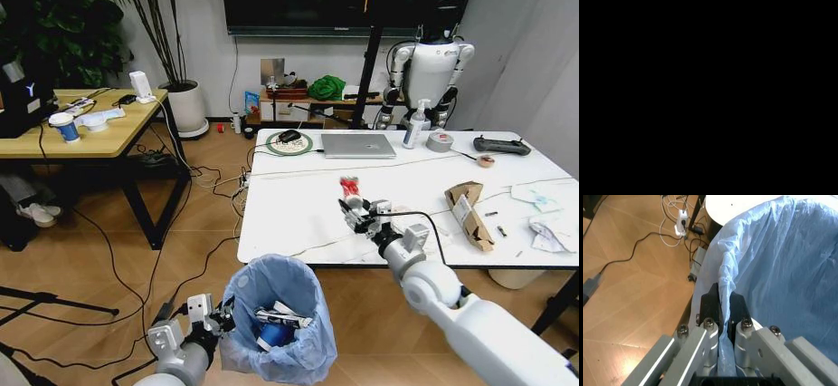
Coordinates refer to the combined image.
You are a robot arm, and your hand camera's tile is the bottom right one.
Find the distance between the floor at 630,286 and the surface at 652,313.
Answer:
20.0 cm
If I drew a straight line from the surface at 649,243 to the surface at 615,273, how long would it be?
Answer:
30.7 cm
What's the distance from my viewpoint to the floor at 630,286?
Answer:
85.0 cm
